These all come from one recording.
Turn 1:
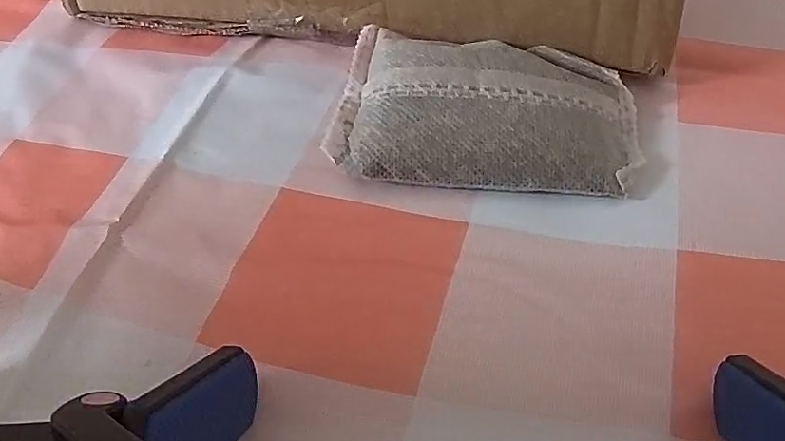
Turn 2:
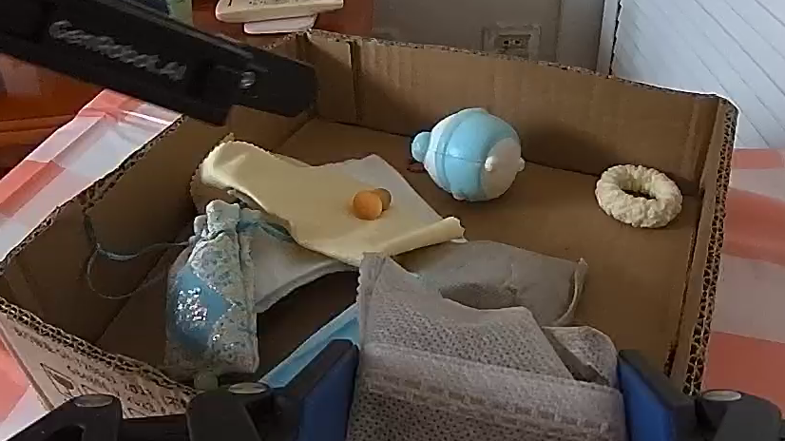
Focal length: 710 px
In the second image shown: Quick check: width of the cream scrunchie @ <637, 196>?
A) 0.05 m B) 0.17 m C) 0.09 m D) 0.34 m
A) 0.05 m
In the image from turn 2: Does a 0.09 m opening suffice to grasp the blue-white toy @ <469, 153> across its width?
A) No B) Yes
B) Yes
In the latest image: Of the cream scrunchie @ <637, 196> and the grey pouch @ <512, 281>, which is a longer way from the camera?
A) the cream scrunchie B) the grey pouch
A) the cream scrunchie
